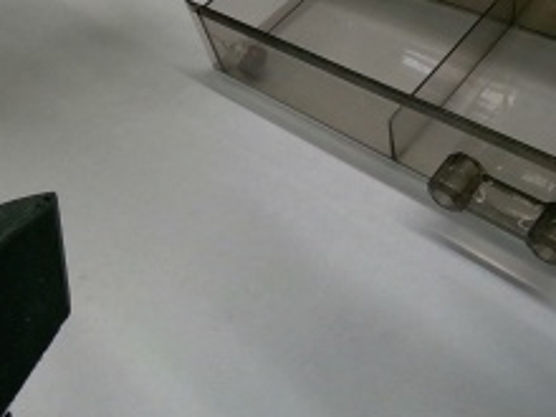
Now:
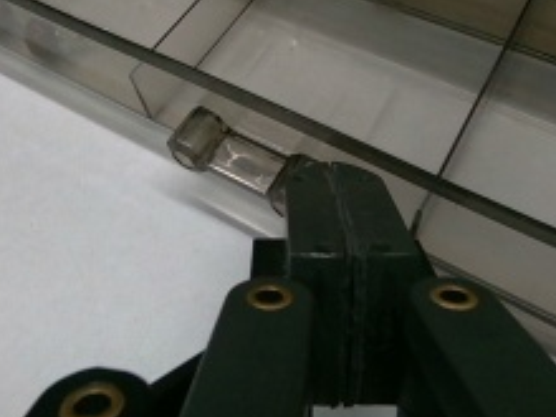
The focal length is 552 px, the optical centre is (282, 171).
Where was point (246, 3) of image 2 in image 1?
[479, 58]
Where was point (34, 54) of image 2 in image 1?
[282, 96]
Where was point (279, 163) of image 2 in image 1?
[538, 209]
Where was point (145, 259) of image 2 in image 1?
[392, 282]
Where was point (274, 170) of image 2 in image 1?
[532, 216]
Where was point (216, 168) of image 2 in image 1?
[474, 208]
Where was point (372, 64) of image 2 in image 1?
out of view
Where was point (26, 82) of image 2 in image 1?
[277, 118]
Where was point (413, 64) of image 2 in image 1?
out of view
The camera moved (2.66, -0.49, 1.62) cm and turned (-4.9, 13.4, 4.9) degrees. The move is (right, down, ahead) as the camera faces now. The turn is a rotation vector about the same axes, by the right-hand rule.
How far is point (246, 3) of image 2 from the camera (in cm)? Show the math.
In image 1: (479, 58)
Lens distortion: small
Corrected for the turn = (479, 58) rotated by (4.9, -13.4, -4.9) degrees = (333, 4)
Shift in x = 333 - 246 = 87 px
Pixels from centre = 333 - 282 = 51 px
Depth = (focal length · move right - pixels from centre · move ahead) / shift = (552 · 2.66 - 51 · 1.62) / 87 = (1468.32 - 82.62) / 87 = 1385.7 / 87 = 15.9 cm
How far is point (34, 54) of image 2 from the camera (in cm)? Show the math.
In image 1: (282, 96)
Lens distortion: small
Corrected for the turn = (282, 96) rotated by (4.9, -13.4, -4.9) degrees = (141, 50)
Shift in x = 141 - 34 = 107 px
Pixels from centre = 141 - 282 = -141 px
Depth = (focal length · move right - pixels from centre · move ahead) / shift = (552 · 2.66 - (-141) · 1.62) / 107 = (1468.32 - (-228.42)) / 107 = 1696.74 / 107 = 15.9 cm
